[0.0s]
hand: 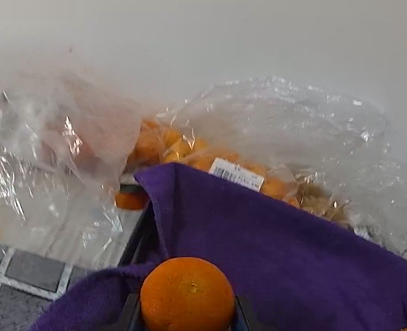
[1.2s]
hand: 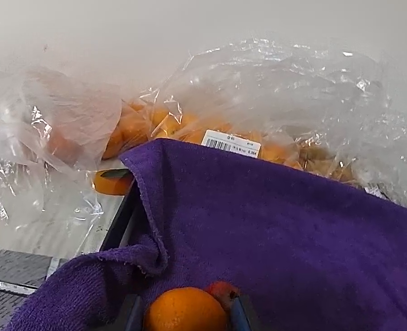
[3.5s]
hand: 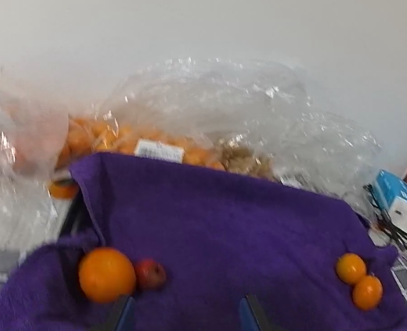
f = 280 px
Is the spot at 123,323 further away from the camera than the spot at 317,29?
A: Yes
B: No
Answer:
B
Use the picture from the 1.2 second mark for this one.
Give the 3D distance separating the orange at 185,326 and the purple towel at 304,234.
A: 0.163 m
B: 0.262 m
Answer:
A
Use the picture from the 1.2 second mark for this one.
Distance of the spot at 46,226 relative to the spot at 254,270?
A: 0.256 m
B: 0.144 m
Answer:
B
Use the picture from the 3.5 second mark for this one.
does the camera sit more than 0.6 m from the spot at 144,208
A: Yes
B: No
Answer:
B
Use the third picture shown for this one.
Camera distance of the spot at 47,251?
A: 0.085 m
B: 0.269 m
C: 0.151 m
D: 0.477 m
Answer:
C
